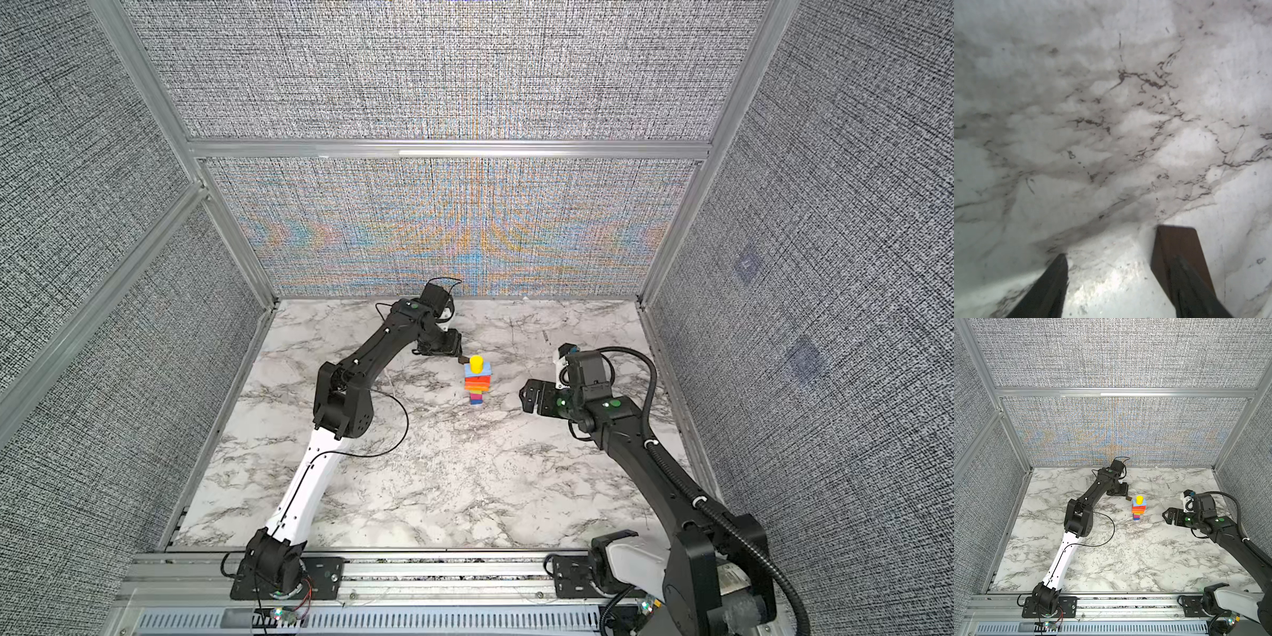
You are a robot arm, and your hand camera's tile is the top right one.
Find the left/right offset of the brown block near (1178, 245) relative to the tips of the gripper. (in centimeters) right: 3.7cm
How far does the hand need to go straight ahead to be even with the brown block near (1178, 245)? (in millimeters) 14mm
